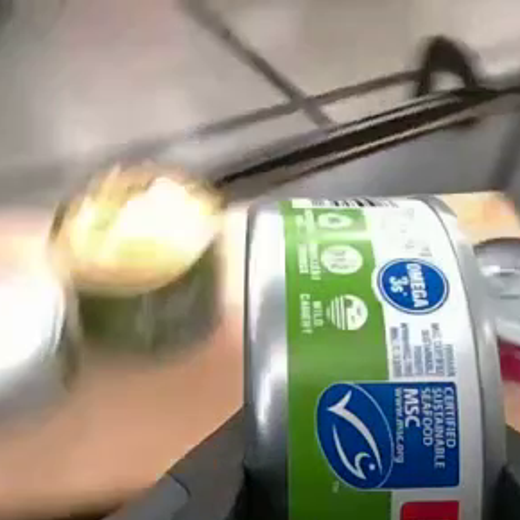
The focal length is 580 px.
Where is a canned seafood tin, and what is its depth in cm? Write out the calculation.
Position in the image: (377, 436)
Edge pixels: (253, 422), (502, 422)
Size in pixels = 502 − 253 = 249 px
Physical size ≈ 3.3 cm
Distance from the camera = focal length × physical size / size in pixels = 580 × 3.3 / 249 = 7.7 cm
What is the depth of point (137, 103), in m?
2.20
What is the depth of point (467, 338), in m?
0.08
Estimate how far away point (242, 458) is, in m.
0.08
